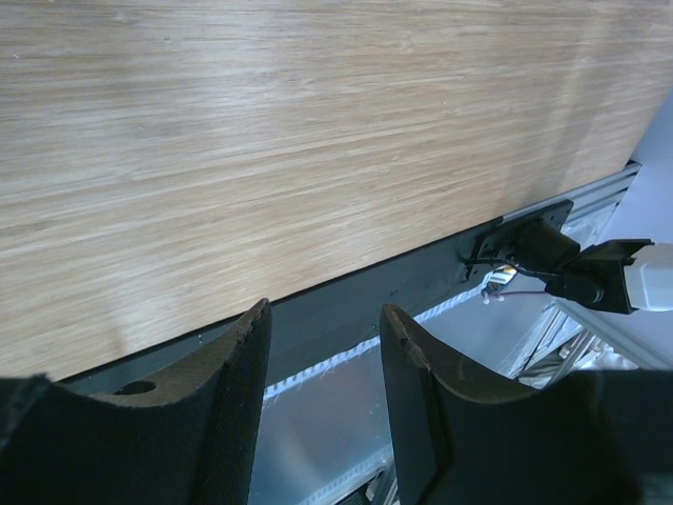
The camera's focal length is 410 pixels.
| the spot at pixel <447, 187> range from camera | 39 cm |
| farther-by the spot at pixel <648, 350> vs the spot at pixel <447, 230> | 30 cm |
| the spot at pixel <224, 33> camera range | 20 cm |
